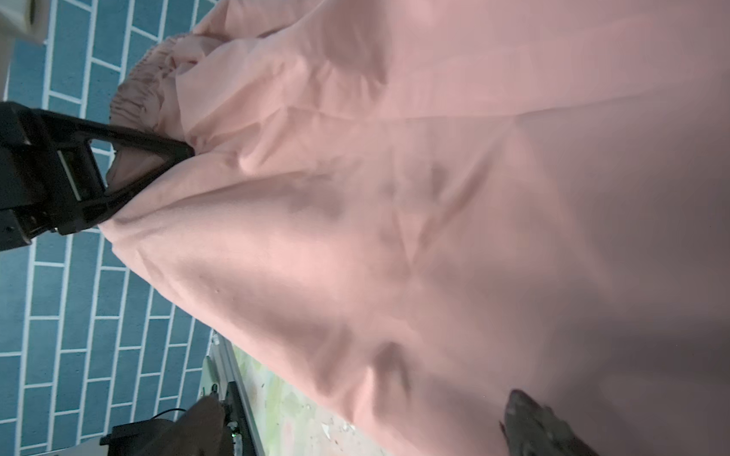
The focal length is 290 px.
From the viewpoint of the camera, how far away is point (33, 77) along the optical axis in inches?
16.37

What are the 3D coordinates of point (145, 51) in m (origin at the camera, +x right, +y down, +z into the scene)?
(-0.359, -0.269, 0.476)

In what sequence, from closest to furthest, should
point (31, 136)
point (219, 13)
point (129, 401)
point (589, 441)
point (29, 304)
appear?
point (589, 441) → point (31, 136) → point (219, 13) → point (29, 304) → point (129, 401)

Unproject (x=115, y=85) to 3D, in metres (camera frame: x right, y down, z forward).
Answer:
(-0.402, -0.215, 0.466)

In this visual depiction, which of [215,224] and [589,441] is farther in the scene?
[215,224]

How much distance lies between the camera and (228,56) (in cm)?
19.7

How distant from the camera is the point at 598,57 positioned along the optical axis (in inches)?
4.78

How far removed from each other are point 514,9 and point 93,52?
23.33 inches

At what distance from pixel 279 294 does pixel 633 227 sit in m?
0.164

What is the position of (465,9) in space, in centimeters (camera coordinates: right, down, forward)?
(5.3, -10.8, 16.0)

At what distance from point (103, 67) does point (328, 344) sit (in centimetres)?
57.0

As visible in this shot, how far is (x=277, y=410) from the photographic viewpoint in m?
0.321

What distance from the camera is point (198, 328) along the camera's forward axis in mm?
612

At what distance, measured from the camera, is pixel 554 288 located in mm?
118

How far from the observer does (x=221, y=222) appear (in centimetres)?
17.7

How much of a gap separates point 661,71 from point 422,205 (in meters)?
0.098

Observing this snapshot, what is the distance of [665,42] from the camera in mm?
107

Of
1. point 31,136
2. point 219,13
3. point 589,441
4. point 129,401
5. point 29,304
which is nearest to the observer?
point 589,441

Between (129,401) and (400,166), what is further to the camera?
(129,401)

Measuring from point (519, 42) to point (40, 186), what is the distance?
26.3cm

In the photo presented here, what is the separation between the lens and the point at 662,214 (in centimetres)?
10.0

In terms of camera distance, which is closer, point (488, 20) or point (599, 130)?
point (599, 130)

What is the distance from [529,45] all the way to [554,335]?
12.1 centimetres
